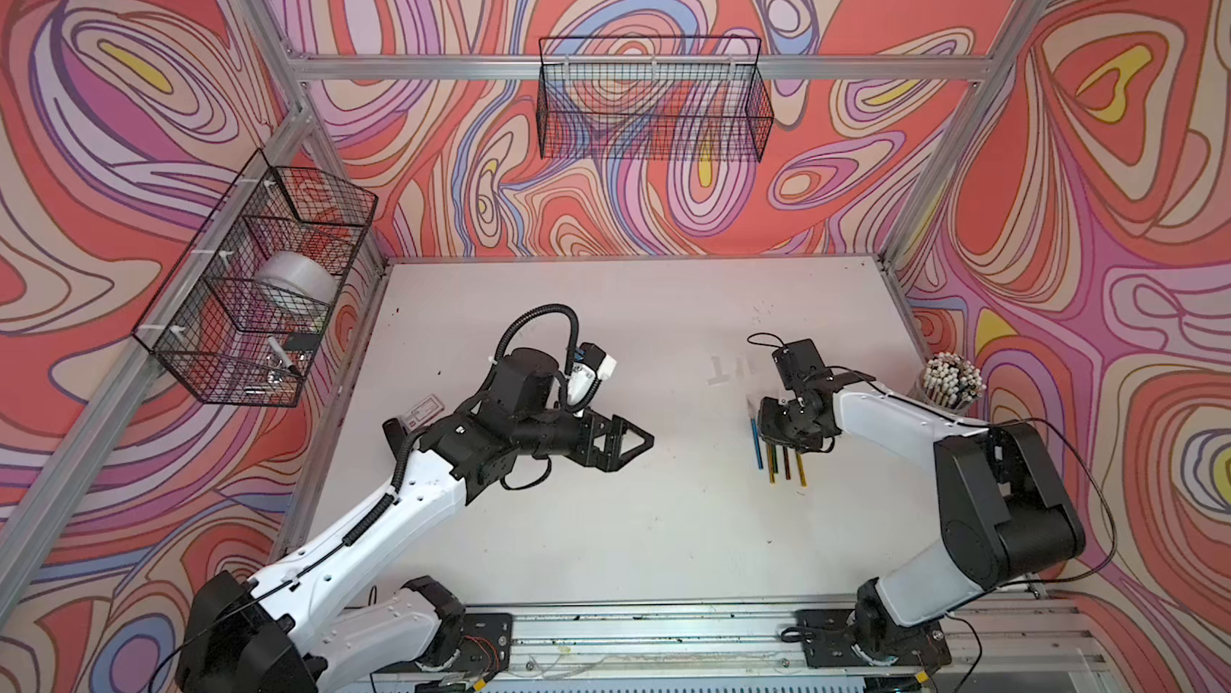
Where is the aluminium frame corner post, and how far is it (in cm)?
(377, 254), 122.3 cm
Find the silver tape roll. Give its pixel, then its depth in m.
(304, 286), 0.739 m
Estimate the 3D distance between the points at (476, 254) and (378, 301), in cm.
23.9
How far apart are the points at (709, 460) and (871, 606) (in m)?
0.317
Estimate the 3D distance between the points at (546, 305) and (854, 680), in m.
0.661
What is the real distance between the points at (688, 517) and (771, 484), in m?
0.152
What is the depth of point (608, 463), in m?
0.633
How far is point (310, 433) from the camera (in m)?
0.997
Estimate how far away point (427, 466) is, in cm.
52.4
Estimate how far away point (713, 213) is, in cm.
118.2
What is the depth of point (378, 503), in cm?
47.4
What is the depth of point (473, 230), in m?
1.208
